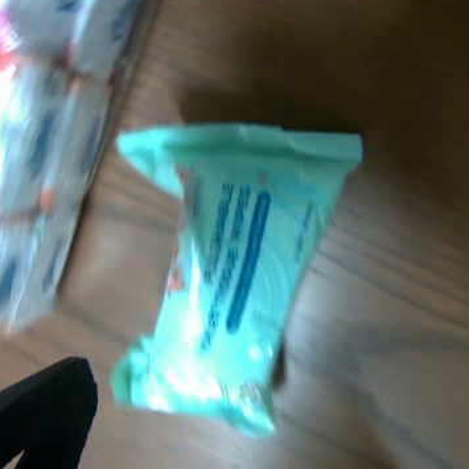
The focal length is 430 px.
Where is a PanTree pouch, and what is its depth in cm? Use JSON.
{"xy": [255, 176], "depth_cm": 14.5}
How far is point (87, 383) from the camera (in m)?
0.097
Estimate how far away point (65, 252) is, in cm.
18.8
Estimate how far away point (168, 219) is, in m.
0.189
